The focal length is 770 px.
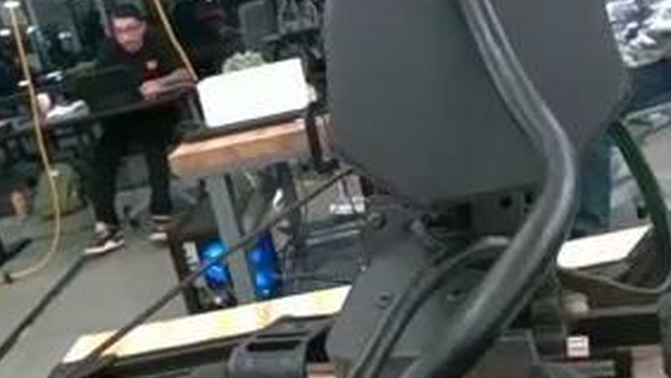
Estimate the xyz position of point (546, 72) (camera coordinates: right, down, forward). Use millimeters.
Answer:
(44, -24, 164)

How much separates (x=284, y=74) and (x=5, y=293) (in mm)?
2686

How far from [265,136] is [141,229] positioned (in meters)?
2.64

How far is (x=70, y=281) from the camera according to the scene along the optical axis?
3.89 metres

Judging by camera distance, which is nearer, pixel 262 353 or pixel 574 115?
pixel 574 115

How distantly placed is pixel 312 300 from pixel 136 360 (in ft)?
0.63

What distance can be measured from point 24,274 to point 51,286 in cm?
38.9

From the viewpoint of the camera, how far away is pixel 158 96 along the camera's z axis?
3.63 meters

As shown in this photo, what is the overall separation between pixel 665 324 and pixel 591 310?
3.6cm

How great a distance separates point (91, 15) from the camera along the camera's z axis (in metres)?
4.58

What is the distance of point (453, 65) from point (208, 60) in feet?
12.59

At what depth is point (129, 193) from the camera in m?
4.24

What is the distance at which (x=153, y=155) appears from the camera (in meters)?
3.88

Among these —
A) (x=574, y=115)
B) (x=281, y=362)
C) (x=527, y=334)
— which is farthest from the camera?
(x=281, y=362)

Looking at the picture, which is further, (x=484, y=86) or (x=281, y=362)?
(x=281, y=362)

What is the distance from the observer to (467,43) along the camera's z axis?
16.6 centimetres

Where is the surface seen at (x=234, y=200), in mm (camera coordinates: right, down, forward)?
(-255, 33, 1940)

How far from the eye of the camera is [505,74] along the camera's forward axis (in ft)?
0.52

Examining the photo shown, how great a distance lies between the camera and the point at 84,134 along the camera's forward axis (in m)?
4.07

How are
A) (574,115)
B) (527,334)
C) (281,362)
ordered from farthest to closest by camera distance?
(281,362) > (527,334) > (574,115)

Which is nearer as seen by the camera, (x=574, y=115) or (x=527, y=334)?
(x=574, y=115)

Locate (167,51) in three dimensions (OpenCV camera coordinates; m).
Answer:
(-0.824, -0.667, 3.842)

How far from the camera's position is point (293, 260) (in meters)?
2.68
